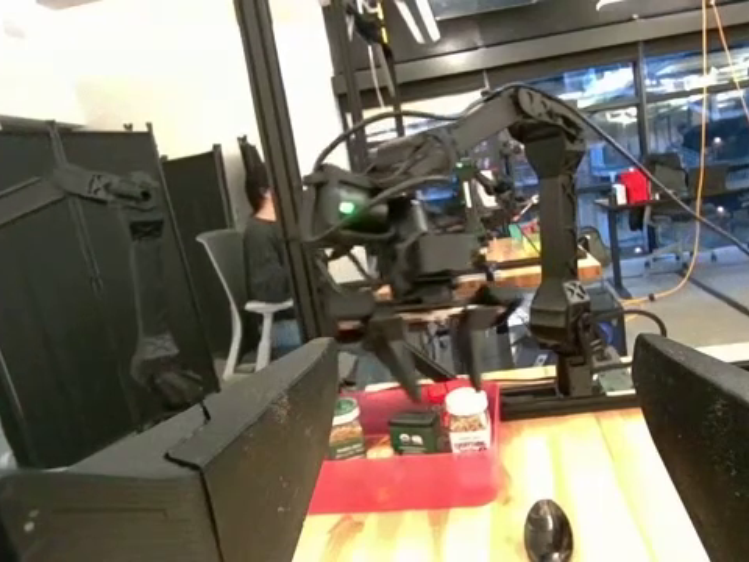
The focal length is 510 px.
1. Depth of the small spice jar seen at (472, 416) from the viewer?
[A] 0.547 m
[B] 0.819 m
A
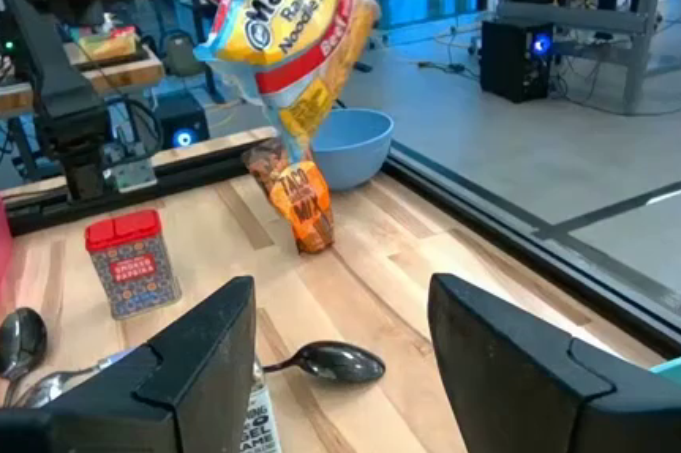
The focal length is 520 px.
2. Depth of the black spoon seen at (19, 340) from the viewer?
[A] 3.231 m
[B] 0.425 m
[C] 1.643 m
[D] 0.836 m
B
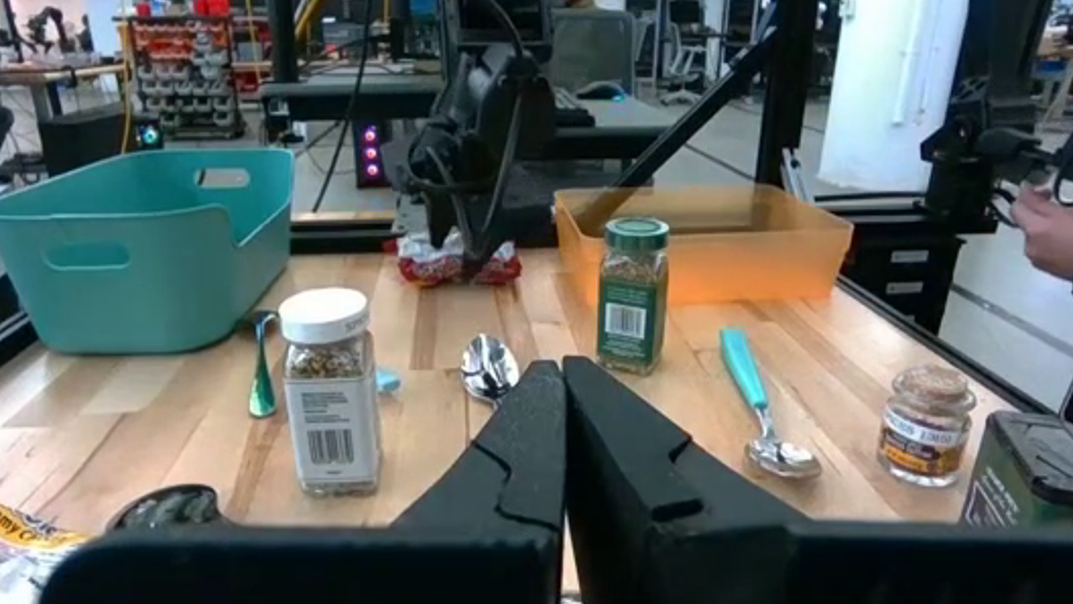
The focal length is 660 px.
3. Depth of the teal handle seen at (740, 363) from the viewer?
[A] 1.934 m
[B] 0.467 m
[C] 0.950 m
B
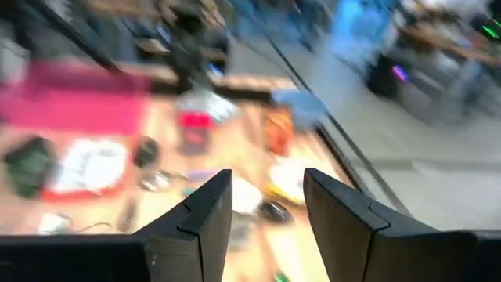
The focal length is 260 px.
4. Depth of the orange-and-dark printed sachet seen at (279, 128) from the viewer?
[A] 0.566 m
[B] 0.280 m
A
